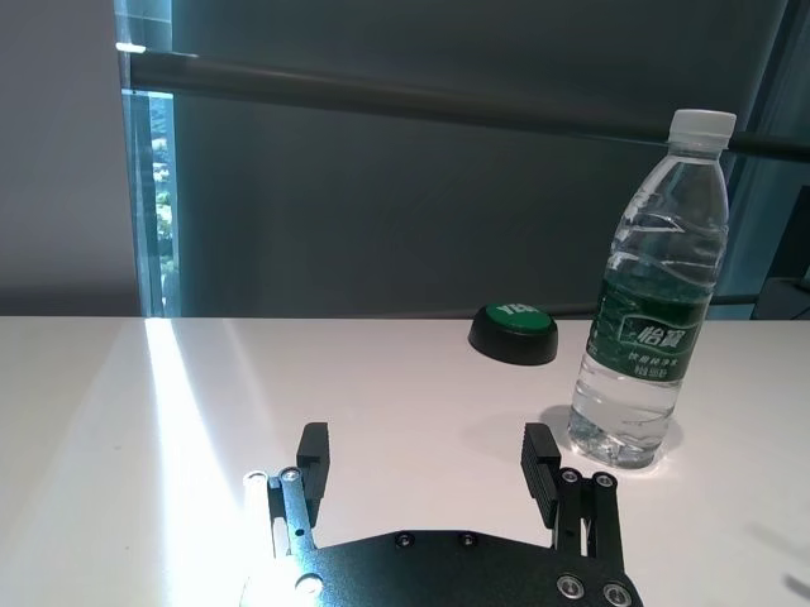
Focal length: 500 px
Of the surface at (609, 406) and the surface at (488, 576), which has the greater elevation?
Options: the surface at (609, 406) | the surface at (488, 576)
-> the surface at (488, 576)
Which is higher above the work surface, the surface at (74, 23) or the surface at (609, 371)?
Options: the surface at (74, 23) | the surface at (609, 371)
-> the surface at (74, 23)
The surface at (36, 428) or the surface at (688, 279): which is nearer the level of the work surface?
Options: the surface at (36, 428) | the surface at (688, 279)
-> the surface at (36, 428)
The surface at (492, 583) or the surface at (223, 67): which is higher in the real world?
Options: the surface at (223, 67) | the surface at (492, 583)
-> the surface at (223, 67)
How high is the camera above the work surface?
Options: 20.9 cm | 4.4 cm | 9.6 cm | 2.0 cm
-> 20.9 cm
